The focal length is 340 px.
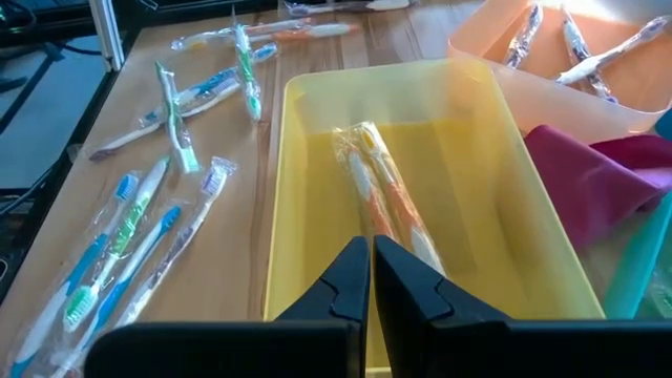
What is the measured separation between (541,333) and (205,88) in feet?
1.473

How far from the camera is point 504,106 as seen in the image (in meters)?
0.269

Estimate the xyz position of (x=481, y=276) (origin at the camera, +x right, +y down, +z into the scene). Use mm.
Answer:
(106, 68, 258)

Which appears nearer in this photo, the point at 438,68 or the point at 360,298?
the point at 360,298

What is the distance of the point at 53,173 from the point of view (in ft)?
1.212

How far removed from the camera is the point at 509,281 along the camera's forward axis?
0.253 meters

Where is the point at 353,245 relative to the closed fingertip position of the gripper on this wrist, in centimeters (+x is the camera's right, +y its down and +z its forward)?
(-0.8, -0.3, -1.4)

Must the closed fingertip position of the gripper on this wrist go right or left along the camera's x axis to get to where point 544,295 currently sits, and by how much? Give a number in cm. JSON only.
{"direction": "right", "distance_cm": 12.3}

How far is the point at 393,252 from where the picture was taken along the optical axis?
89mm

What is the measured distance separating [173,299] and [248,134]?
0.601 feet

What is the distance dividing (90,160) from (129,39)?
246mm

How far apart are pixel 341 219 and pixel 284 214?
0.061 metres

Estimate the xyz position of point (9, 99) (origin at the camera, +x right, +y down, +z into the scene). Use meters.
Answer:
(-1.813, -0.484, 1.833)

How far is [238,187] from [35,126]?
75.16 inches

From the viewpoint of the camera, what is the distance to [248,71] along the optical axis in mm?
421

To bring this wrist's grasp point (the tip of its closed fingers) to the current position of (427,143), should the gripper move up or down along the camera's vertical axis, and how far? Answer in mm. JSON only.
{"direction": "up", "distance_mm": 64}

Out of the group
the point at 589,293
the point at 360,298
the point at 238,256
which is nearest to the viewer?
the point at 360,298

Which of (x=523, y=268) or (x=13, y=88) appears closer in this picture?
(x=523, y=268)

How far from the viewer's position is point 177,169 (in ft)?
1.160

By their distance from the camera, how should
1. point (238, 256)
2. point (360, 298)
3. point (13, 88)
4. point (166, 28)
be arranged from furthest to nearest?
point (13, 88)
point (166, 28)
point (238, 256)
point (360, 298)

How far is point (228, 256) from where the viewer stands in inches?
11.44

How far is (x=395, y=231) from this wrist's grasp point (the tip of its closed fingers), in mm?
180

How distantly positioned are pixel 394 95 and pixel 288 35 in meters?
0.218

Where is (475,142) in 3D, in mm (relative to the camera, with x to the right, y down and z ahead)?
(129, -45, 330)

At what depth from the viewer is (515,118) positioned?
327mm

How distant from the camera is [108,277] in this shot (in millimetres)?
287
